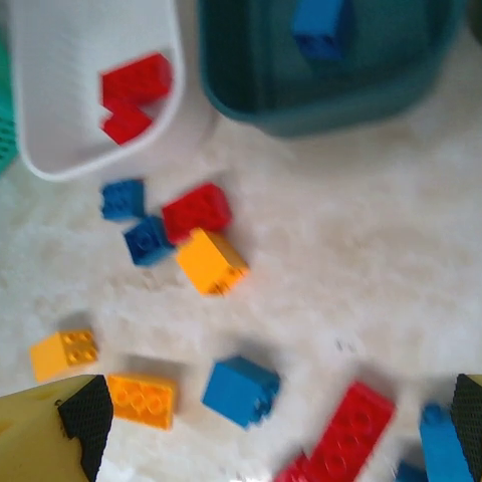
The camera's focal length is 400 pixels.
**Question:** If a laser pointer held at the blue lego at (321, 29) put its dot on the blue block at (241, 392), in which direction across the image was it shining, left or right?
**Answer:** left

**Question:** If the orange lego at (214, 266) were pushed straight away from the blue lego at (321, 29), which way would it move from the camera's view, left or right?
**Answer:** left

